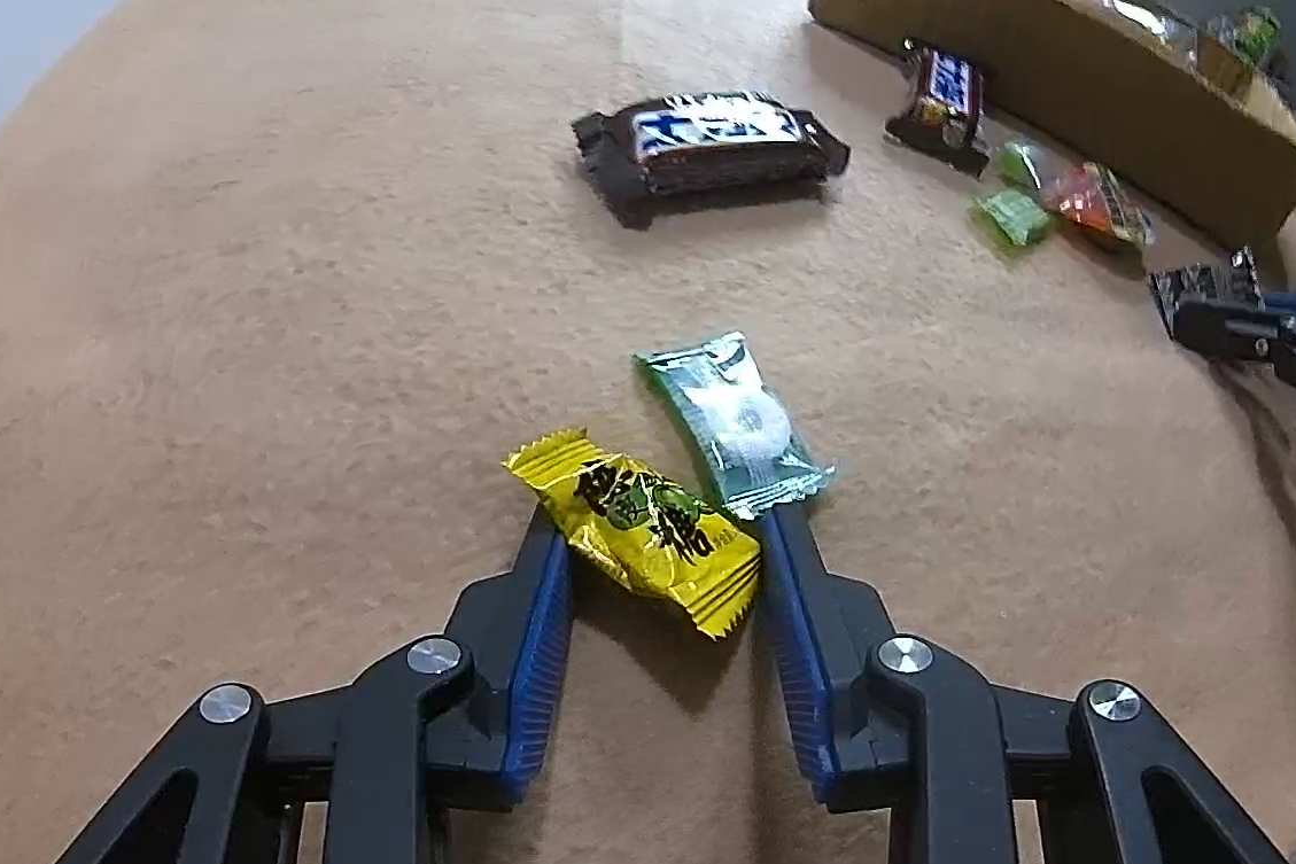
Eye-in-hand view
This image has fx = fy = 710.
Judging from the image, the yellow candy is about 5 centimeters long.
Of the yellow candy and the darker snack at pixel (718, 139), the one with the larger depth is the darker snack.
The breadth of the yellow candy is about 2 centimeters.
